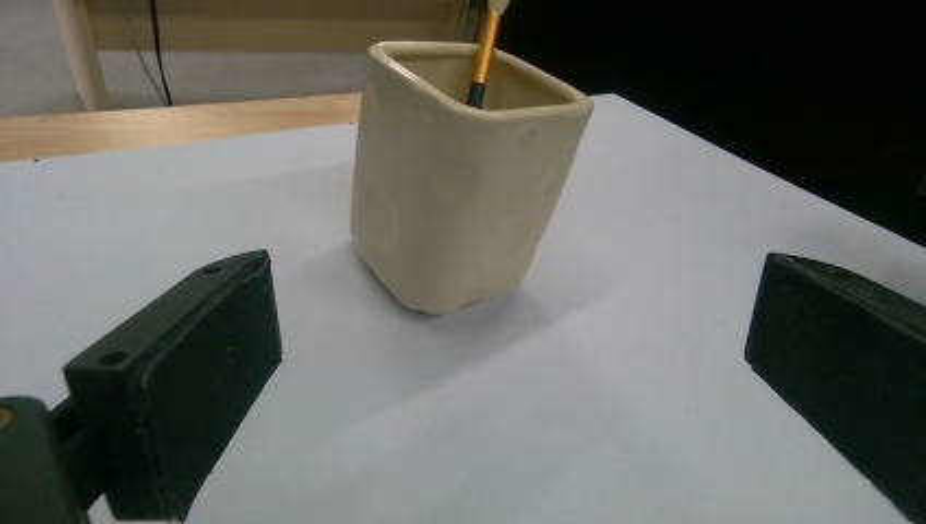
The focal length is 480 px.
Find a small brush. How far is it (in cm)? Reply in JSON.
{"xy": [481, 86], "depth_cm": 23.5}
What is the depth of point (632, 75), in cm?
102.7
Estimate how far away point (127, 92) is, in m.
1.732
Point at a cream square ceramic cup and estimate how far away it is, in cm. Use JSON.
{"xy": [461, 167], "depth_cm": 17.9}
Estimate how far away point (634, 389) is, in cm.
23.3
